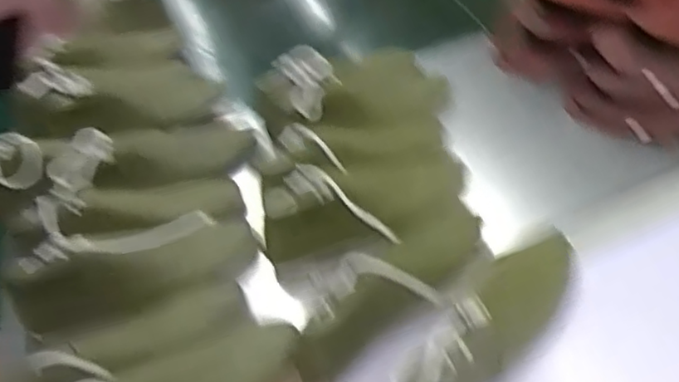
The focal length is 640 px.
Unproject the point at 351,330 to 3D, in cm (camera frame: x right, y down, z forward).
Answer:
(1.4, 13.7, 64.1)

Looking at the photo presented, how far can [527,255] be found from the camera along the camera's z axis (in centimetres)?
67.5

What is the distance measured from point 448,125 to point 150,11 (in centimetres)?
58.0

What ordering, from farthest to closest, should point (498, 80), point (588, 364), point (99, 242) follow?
1. point (498, 80)
2. point (99, 242)
3. point (588, 364)

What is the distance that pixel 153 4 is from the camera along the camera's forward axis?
3.702 feet

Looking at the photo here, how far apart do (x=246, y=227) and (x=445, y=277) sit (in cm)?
24.5

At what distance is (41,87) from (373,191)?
0.508 metres

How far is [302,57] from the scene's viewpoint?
82.8cm

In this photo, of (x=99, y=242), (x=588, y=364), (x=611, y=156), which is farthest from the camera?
(x=611, y=156)

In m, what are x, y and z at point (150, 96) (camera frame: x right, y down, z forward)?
(-0.304, -0.154, 1.060)

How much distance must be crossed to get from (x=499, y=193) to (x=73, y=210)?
0.524 metres

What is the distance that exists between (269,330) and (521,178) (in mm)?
395

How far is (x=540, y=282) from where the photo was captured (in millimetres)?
627

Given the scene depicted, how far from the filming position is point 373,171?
0.753 m

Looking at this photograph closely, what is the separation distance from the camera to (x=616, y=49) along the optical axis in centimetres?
83.3

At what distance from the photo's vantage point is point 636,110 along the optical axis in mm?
796

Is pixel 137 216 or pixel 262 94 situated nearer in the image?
pixel 137 216

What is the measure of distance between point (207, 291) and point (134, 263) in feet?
0.277

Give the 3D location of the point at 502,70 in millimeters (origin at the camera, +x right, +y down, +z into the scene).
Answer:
(250, -185, 950)

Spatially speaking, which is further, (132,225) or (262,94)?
(262,94)

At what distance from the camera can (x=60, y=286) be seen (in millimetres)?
703

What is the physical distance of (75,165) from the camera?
2.616 ft

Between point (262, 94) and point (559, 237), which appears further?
point (262, 94)
